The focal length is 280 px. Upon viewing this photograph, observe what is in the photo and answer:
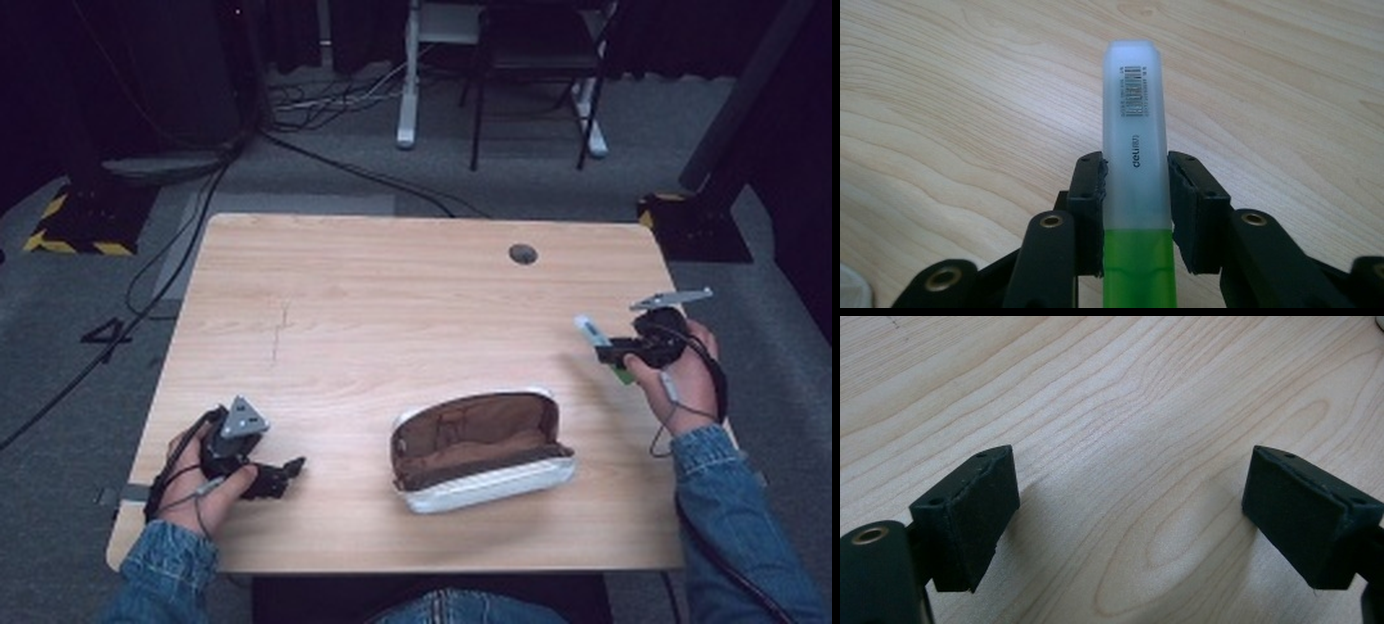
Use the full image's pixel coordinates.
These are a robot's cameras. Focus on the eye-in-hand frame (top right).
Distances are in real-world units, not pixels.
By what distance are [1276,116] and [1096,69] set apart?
12.2cm

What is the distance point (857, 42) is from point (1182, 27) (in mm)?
246

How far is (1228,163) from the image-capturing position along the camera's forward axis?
164 millimetres

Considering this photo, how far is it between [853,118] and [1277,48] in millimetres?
295

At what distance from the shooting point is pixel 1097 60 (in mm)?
197

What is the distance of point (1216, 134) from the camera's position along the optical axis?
6.77 inches

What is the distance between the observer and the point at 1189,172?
0.272 feet

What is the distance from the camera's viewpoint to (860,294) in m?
0.142

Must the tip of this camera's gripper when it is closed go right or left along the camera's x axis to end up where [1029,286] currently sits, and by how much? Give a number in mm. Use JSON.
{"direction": "left", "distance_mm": 23}

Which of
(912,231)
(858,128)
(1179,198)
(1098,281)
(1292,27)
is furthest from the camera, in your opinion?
(1292,27)

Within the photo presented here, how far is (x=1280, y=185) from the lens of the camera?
15.8 centimetres

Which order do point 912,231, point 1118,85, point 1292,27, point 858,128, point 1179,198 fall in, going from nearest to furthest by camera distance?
point 1179,198, point 1118,85, point 912,231, point 858,128, point 1292,27

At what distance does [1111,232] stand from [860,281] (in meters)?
0.149

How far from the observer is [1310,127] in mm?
171

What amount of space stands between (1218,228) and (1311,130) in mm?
142

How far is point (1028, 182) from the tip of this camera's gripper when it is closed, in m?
0.078

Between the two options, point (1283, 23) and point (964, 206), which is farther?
point (1283, 23)

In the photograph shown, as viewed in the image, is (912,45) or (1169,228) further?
(912,45)

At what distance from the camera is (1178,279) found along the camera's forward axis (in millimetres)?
141

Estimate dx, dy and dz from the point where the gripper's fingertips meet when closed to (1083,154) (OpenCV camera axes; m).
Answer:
(-0.026, -0.006, 0.057)

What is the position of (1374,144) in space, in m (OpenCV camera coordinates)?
(0.157, -0.006, 0.166)

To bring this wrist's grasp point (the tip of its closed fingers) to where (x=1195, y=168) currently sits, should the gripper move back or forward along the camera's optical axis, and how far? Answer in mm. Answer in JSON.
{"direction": "back", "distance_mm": 27}

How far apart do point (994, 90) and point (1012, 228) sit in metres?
0.095

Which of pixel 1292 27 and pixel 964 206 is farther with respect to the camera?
pixel 1292 27

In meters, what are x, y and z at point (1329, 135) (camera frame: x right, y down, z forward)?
(0.133, -0.011, 0.169)

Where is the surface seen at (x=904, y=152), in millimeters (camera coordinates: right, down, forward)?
(-130, -1, 174)

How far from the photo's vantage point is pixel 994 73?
7.69 inches
